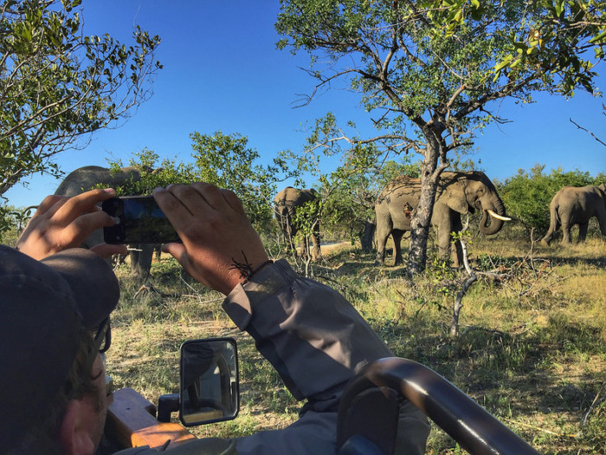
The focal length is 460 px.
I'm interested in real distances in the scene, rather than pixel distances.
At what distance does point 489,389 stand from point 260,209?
12.7 ft

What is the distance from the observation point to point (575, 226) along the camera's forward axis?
18672 mm

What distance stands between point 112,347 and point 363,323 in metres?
4.68

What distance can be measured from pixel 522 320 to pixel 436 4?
3.92 meters

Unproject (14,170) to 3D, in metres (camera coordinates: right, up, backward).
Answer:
(-2.44, 0.48, -3.89)

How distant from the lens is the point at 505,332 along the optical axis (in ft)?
15.8

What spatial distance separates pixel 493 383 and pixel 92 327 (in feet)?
12.6

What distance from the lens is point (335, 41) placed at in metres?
8.21

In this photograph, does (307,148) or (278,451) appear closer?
(278,451)

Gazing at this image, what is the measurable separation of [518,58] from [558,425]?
237 cm

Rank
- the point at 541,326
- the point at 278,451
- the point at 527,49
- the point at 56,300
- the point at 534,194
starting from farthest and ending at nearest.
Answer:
1. the point at 534,194
2. the point at 541,326
3. the point at 527,49
4. the point at 278,451
5. the point at 56,300

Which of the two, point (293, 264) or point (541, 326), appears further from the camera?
point (293, 264)

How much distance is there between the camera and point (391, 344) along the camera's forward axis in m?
4.71

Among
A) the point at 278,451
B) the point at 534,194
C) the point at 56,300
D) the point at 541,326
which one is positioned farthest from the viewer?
the point at 534,194

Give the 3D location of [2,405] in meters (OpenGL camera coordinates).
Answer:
(-0.34, -0.20, -0.53)

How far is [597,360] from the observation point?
4.23 meters

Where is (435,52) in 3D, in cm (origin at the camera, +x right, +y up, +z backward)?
(215, 283, -746)

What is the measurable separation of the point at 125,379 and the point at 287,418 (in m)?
1.64

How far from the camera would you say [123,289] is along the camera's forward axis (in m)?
8.03

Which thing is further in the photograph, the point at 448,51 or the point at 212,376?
the point at 448,51

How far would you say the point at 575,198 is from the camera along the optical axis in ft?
46.9

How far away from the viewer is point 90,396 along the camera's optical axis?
2.13 feet

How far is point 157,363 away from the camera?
14.5 ft
